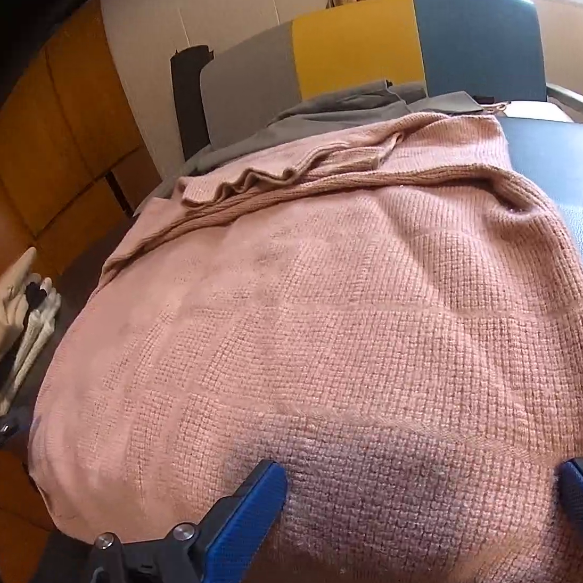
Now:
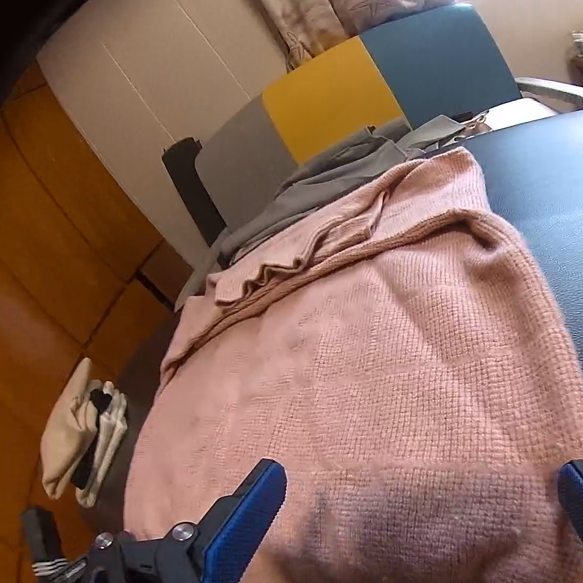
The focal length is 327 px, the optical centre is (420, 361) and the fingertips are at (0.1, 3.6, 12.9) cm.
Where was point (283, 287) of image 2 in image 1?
[263, 199]
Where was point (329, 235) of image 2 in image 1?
[329, 156]
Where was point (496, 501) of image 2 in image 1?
[518, 492]
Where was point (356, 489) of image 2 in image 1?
[318, 445]
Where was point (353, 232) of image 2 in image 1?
[359, 159]
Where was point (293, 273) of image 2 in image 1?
[279, 185]
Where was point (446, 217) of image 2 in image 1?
[471, 169]
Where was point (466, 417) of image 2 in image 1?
[481, 380]
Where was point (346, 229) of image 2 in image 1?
[350, 155]
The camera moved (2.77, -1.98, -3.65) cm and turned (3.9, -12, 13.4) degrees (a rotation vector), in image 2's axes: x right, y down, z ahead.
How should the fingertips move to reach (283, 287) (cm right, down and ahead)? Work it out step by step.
Match in image 1: (263, 199)
Lens distortion: too large to triangulate
Depth ≈ 30.3 cm
Right of the camera ≈ -13.8 cm
Down from the camera ≈ -7.4 cm
From the fingertips = (right, down, depth) - fingertips = (-13.8, -7.4, 30.3) - (0.1, 3.6, 12.9) = (-13.9, -11.0, 17.4) cm
Would the fingertips close on that exact spot? no
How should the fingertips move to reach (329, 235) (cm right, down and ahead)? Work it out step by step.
Match in image 1: (329, 156)
Lens distortion: too large to triangulate
Depth ≈ 31.0 cm
Right of the camera ≈ -9.4 cm
Down from the camera ≈ -13.0 cm
From the fingertips = (right, down, depth) - fingertips = (-9.4, -13.0, 31.0) - (0.1, 3.6, 12.9) = (-9.5, -16.6, 18.1) cm
Would the fingertips close on that exact spot? no
